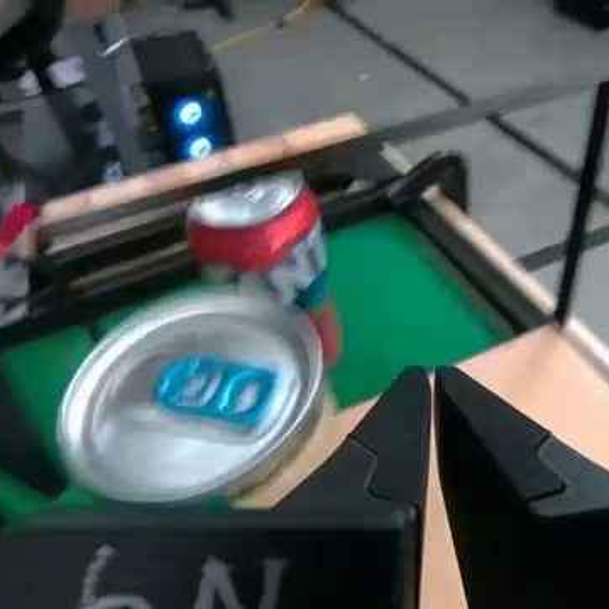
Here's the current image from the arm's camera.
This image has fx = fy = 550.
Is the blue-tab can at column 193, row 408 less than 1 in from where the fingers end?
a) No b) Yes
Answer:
a)
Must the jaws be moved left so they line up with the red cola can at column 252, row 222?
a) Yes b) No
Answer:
a)
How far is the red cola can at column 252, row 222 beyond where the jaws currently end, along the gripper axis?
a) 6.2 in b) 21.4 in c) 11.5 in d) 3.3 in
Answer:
a)
